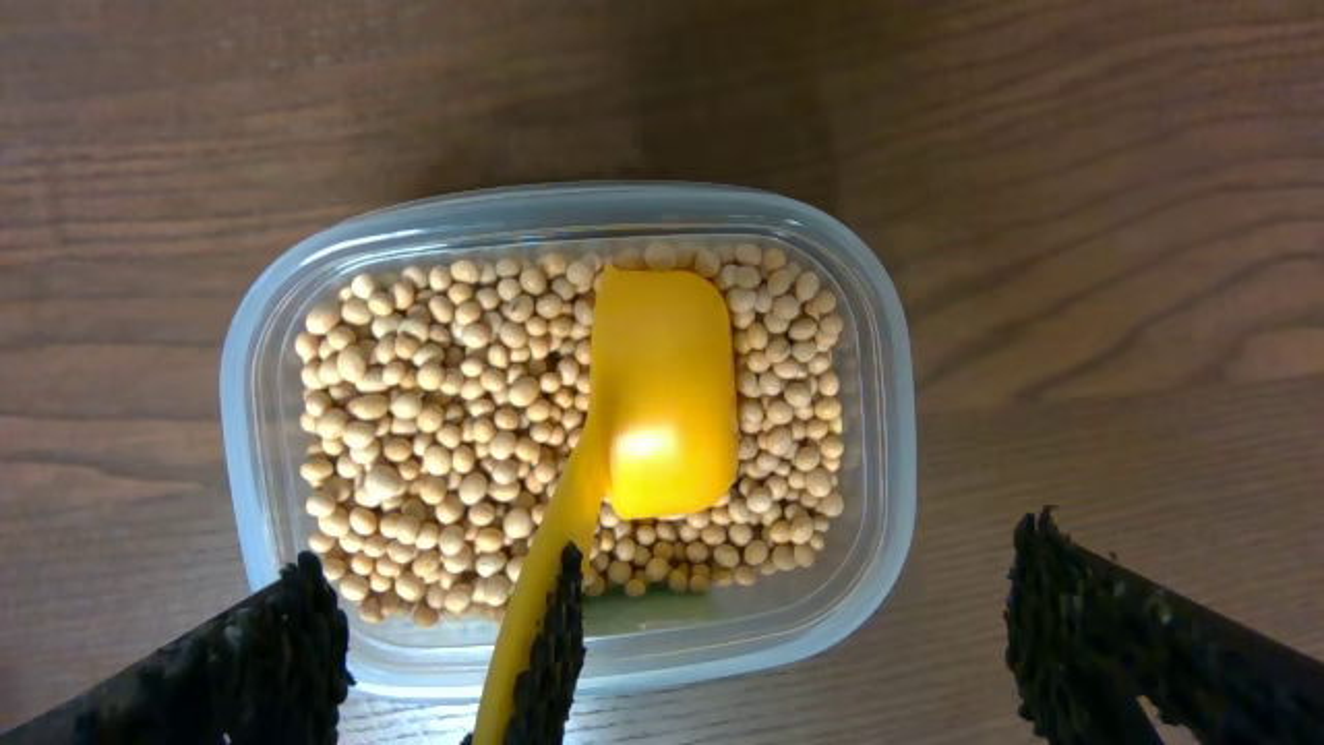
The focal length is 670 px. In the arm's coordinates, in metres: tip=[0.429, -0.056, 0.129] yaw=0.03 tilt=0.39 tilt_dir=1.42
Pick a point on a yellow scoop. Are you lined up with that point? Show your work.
Yellow scoop: at (654, 454)
Spot straight below the gripper: (637, 506)
Error right in the image ≈ 0.003 m
Error up in the image ≈ 0.013 m
Image right, in the arm's axes = (cos(yaw), sin(yaw)) = (cos(0.03), sin(0.03)) = (1.000, 0.030)
Image up, in the arm's axes = (-sin(yaw), cos(yaw)) = (-0.030, 1.000)
Move = error right · image right + error up · image up = 0.003 · (1.000, 0.030) + 0.013 · (-0.030, 1.000) = (0.003, 0.013) m
New position = tip + move = (0.429, -0.056) + (0.003, 0.013) = (0.432, -0.043) m
Length of the move = √(0.003² + 0.013²) = 0.013 m
Lined up (within 0.02 m)? 0.013 < 0.02, so yes
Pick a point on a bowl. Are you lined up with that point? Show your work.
Bowl: at (669, 640)
Spot straight below the gripper: (637, 506)
Error right in the image ≈ 0.008 m
Error up in the image ≈ -0.036 m
Image right, in the arm's axes = (cos(yaw), sin(yaw)) = (cos(0.03), sin(0.03)) = (1.000, 0.030)
Image up, in the arm's axes = (-sin(yaw), cos(yaw)) = (-0.030, 1.000)
Move = error right · image right + error up · image up = 0.008 · (1.000, 0.030) + (-0.036) · (-0.030, 1.000) = (0.009, -0.036) m
New position = tip + move = (0.429, -0.056) + (0.009, -0.036) = (0.438, -0.092) m
Length of the move = √(0.009² + (-0.036)²) = 0.037 m
Lined up (within 0.02 m)? 0.037 ≥ 0.02, so no
